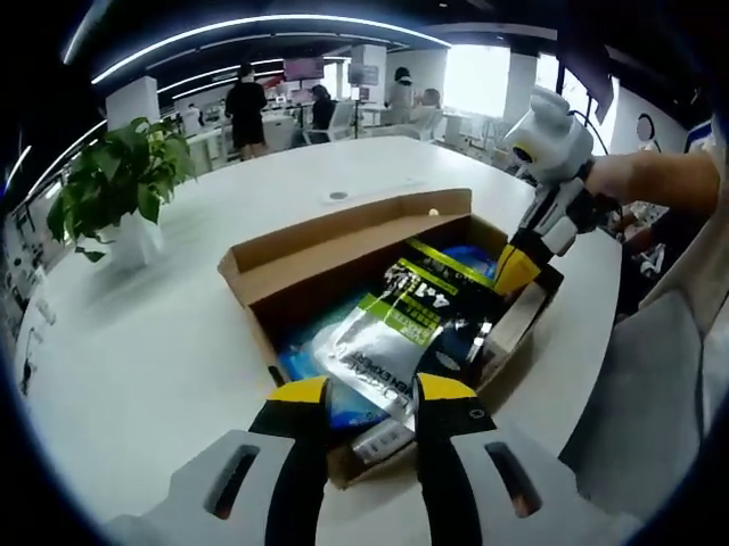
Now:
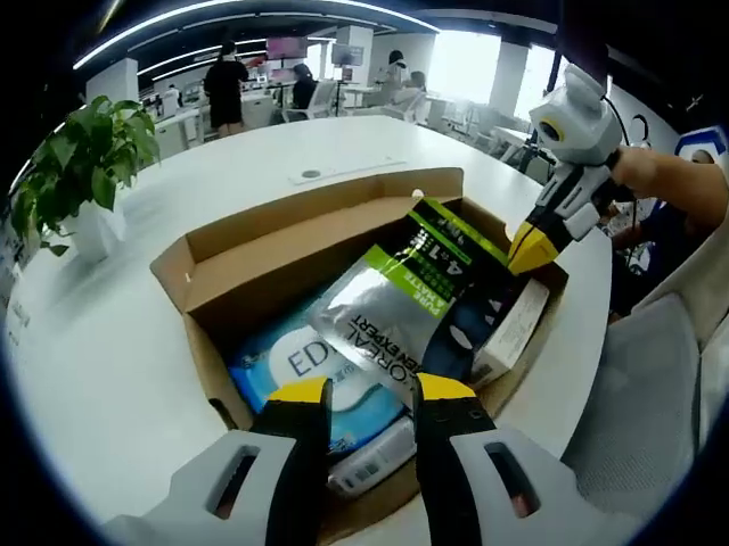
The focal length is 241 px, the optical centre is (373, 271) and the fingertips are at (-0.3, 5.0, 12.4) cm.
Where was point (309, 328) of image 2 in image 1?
[343, 322]
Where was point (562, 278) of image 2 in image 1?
[556, 279]
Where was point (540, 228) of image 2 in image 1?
[521, 248]
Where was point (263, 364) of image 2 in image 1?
[305, 352]
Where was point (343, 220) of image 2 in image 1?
[371, 236]
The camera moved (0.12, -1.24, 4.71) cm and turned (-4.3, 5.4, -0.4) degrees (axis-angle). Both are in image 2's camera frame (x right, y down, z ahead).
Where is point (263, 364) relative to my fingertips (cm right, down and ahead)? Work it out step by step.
Match in image 1: (305, 352)
Lens distortion: too large to triangulate
Estimated depth ≈ 15.7 cm
Right of the camera ≈ -8.2 cm
Down from the camera ≈ 7.0 cm
Offset = (right, down, depth) - fingertips = (-8.2, 7.0, 15.7) - (-0.3, 5.0, 12.4) = (-7.9, 2.0, 3.3) cm
Between the fingers? no
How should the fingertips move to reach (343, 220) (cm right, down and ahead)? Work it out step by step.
Match in image 1: (371, 236)
Lens distortion: small
With the camera's turn undone = (371, 236) rotated by (4.3, -5.4, 0.4) degrees = (348, 217)
Disparity in x = 348 - 343 = 5 px, too small to triangulate
Estimated depth ≈ 25.3 cm
Right of the camera ≈ -3.2 cm
Down from the camera ≈ -5.5 cm
Offset = (right, down, depth) - fingertips = (-3.2, -5.5, 25.3) - (-0.3, 5.0, 12.4) = (-2.9, -10.5, 12.9) cm
Between the fingers? no
